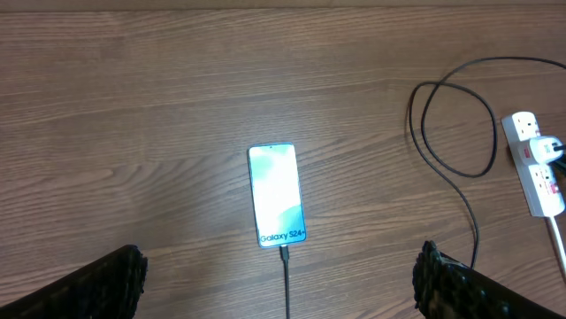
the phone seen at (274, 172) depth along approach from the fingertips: 333 millimetres
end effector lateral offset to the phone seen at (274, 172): Left: 15 millimetres
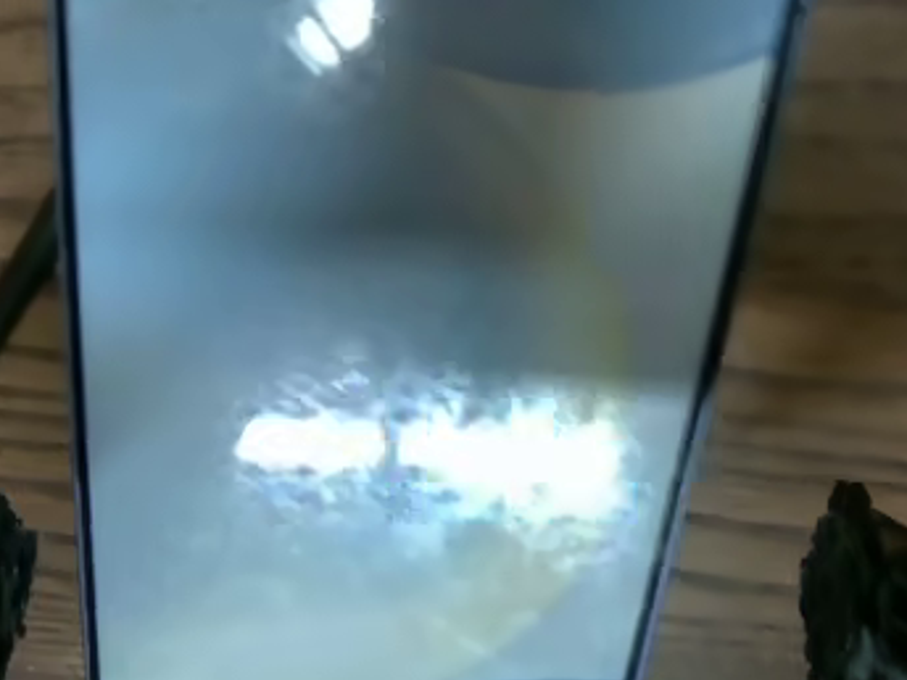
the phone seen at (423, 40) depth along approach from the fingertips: 15 millimetres
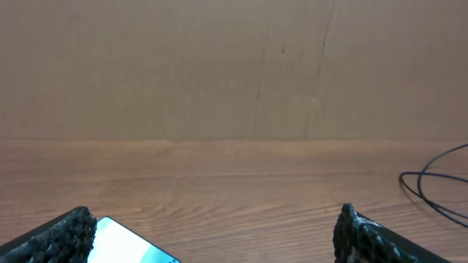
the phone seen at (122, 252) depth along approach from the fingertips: 168 millimetres
